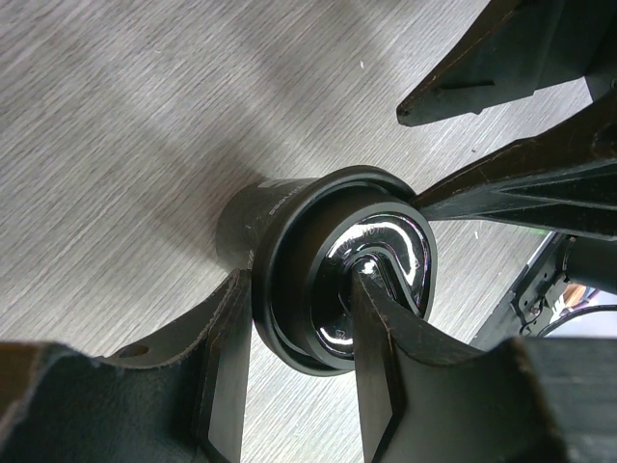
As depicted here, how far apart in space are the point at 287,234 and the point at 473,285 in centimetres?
29.0

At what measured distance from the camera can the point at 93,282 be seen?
194 millimetres

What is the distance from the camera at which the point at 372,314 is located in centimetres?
9.9

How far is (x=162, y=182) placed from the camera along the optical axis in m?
0.200

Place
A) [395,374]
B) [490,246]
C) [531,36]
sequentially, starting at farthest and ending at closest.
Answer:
1. [490,246]
2. [531,36]
3. [395,374]

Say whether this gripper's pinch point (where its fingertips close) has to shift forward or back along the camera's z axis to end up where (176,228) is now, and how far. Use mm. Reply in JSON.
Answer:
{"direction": "forward", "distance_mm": 60}

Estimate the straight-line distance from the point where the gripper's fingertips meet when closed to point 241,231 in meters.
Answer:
0.045

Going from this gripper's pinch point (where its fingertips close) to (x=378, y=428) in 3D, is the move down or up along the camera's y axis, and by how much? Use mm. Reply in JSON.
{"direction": "down", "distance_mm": 25}

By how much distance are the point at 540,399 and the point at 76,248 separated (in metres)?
0.205

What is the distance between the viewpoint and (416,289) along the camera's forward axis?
6.45 inches

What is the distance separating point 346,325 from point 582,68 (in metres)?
0.144

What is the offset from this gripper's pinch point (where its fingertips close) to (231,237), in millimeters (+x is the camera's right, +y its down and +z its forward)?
(-36, -16, 42)

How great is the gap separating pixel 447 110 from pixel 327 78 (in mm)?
91

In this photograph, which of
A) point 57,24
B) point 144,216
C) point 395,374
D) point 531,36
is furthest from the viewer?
point 144,216

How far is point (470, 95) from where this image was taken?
16.4 centimetres

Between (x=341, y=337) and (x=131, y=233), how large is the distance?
0.409 feet

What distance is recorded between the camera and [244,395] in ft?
0.389

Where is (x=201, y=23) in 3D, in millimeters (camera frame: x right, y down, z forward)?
(-55, -107, 192)

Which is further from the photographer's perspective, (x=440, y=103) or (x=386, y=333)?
(x=440, y=103)

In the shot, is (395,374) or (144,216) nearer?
(395,374)

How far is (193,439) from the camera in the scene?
0.068 metres

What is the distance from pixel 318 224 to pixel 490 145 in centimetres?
26.1

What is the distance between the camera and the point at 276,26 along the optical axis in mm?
212

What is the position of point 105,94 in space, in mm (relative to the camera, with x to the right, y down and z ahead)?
(-97, -66, 178)

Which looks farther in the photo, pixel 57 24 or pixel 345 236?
pixel 57 24

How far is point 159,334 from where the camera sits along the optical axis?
86mm

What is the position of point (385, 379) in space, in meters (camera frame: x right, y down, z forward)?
(0.015, 0.029, 0.076)
